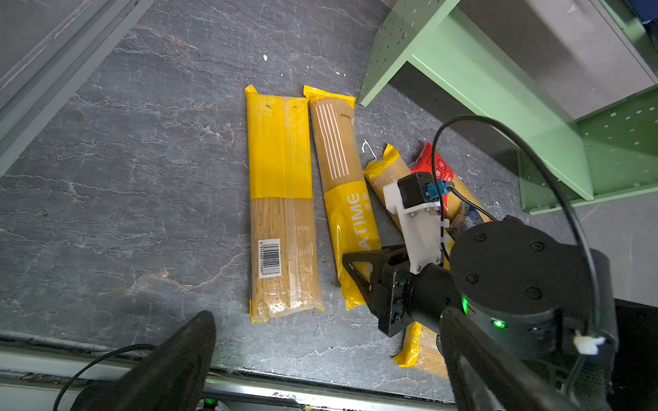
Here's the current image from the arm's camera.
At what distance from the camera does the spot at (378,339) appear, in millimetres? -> Approximately 317 millimetres.
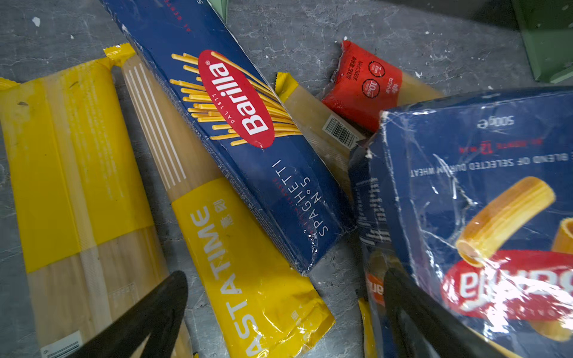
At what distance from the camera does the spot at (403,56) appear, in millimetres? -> Approximately 280 millimetres.
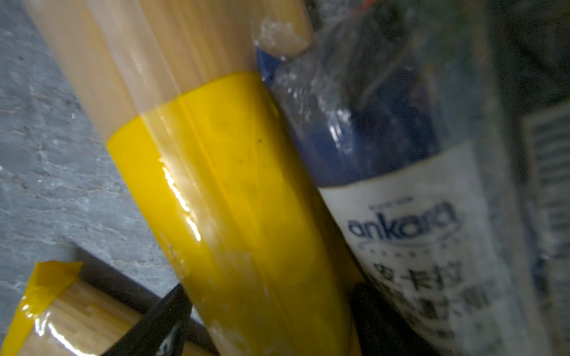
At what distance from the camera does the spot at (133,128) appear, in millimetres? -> Approximately 53 millimetres.
